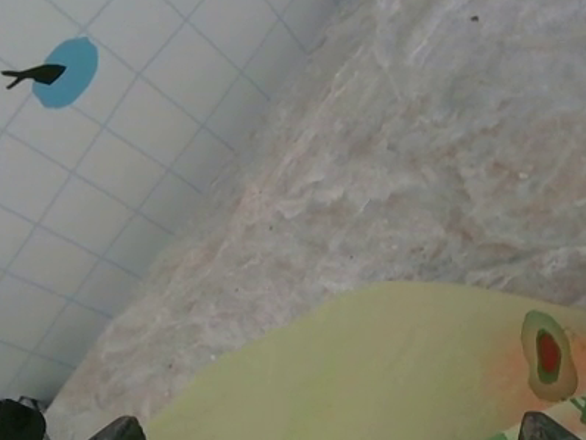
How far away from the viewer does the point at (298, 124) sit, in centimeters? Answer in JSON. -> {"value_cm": 66.6}
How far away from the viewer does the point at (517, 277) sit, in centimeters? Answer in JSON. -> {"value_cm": 42.4}
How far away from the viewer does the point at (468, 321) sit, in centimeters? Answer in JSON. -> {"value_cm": 41.9}
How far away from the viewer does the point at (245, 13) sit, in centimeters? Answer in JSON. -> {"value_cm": 72.1}
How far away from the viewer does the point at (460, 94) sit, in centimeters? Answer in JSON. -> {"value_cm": 54.3}
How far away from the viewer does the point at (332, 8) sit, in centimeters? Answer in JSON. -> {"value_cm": 79.4}
